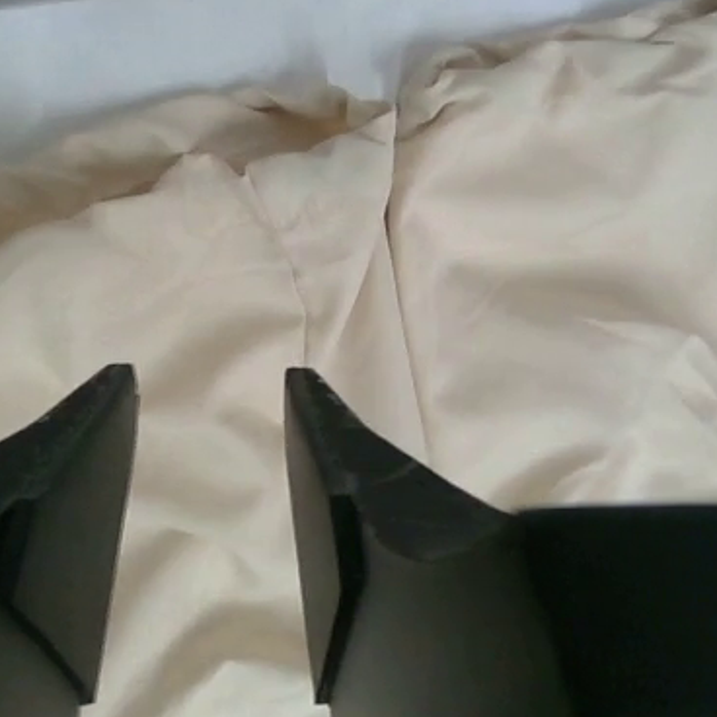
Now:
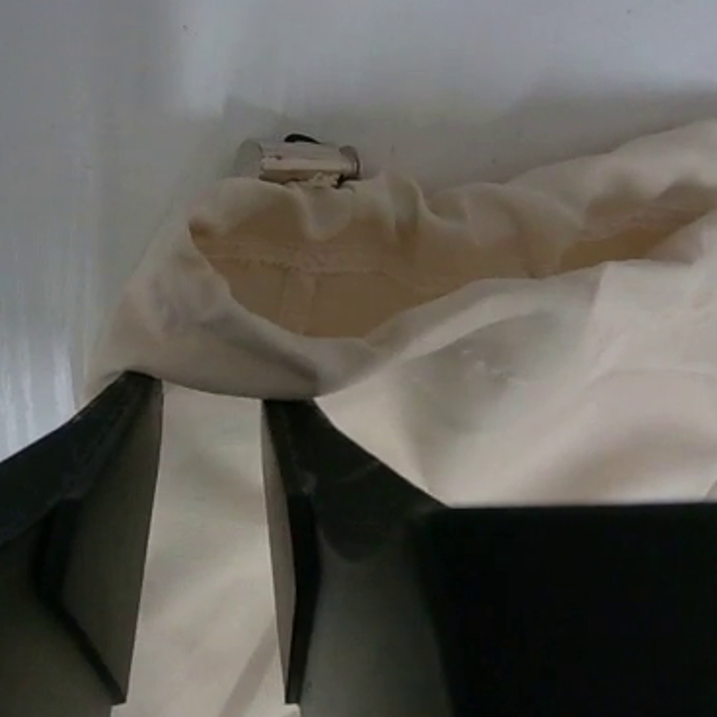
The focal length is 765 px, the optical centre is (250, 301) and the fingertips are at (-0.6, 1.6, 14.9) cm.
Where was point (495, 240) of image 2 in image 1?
[24, 203]
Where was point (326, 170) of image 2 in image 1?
out of view
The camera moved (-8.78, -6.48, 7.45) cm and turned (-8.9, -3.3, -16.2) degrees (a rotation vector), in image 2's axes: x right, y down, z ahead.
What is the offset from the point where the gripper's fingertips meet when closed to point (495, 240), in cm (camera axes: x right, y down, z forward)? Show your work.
Match in image 1: (24, 203)
Lens distortion: small
Without the rotation = (24, 203) rotated by (8.9, 3.3, 16.2) degrees = (117, 27)
Parallax in x = 117 - 495 = -378 px
Pixels from centre = 117 - 250 = -133 px
Depth = (focal length · move right - pixels from centre · move ahead) / parallax = (765 · (-8.78) - (-133) · 7.45) / (-378) = (-6716.7 - (-990.85)) / (-378) = -5725.85 / (-378) = 15.1 cm
Right of the camera = (x - centre x) · depth / focal length = (495 - 250) · 15.1 / 765 = 4.8 cm
Down from the camera = (y - centre y) · depth / focal length = (240 - 301) · 15.1 / 765 = -1.2 cm
Offset = (right, down, depth) - fingertips = (4.8, -1.2, 15.1) - (-0.6, 1.6, 14.9) = (5.4, -2.8, 0.2) cm
If I closed now, would that point be between the fingertips? no
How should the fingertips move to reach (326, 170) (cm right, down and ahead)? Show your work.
Match in image 1: out of view, so can't triangulate
Depth by eye ≈ 14.3 cm
Right of the camera = (x - centre x) · depth / focal length = (326 - 250) · 14.3 / 765 = 1.4 cm
Down from the camera = (y - centre y) · depth / focal length = (170 - 301) · 14.3 / 765 = -2.4 cm
Offset = (right, down, depth) - fingertips = (1.4, -2.4, 14.3) - (-0.6, 1.6, 14.9) = (2.0, -4.0, -0.6) cm
If I closed now, would that point be between the fingertips? no
